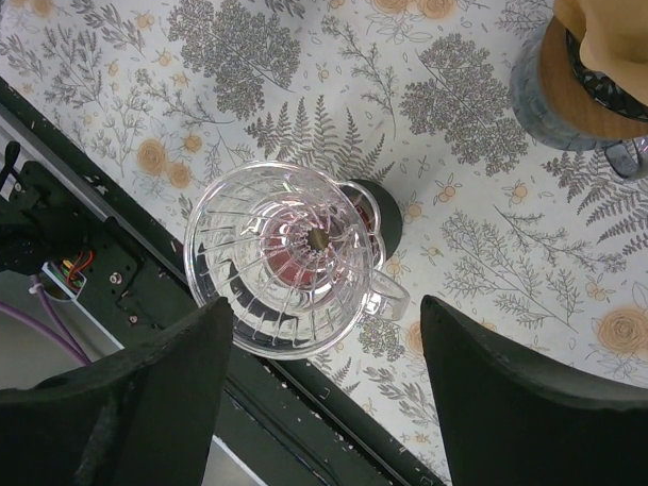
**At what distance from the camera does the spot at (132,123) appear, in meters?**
Looks like 0.47 m.

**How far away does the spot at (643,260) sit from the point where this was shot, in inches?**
14 in or so.

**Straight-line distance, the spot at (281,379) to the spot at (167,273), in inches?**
Around 7 in.

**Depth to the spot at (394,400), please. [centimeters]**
About 43 cm from the camera.

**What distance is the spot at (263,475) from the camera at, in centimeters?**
I'd estimate 49 cm.

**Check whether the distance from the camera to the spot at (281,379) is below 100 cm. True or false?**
True.

